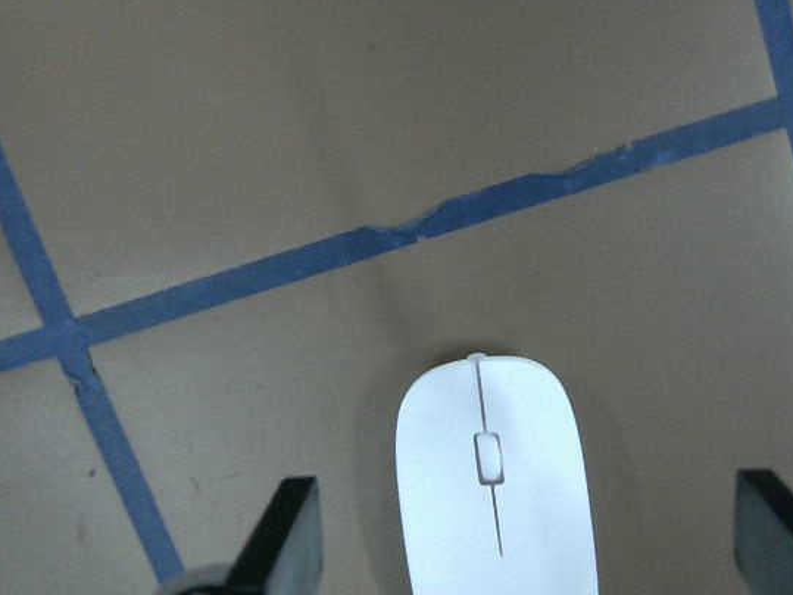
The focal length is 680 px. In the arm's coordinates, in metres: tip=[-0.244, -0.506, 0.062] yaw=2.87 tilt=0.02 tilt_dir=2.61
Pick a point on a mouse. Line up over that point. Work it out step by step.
Mouse: at (493, 498)
Going straight down, the gripper lands at: (509, 417)
Offset right in the image ≈ -0.005 m
Offset up in the image ≈ -0.023 m
Image right, in the arm's axes = (cos(yaw), sin(yaw)) = (cos(2.87), sin(2.87)) = (-0.963, 0.268)
Image up, in the arm's axes = (-sin(yaw), cos(yaw)) = (-0.268, -0.963)
Move = offset right * image right + offset up * image up = -0.005 * (-0.963, 0.268) + (-0.023) * (-0.268, -0.963) = (0.011, 0.021) m
Goal = tip + move = (-0.244, -0.506) + (0.011, 0.021) = (-0.233, -0.485) m
Length of the move = sqrt(0.011^2 + 0.021^2) = 0.024 m
Lined up already (within 0.02 m)? 0.024 >= 0.02, so no
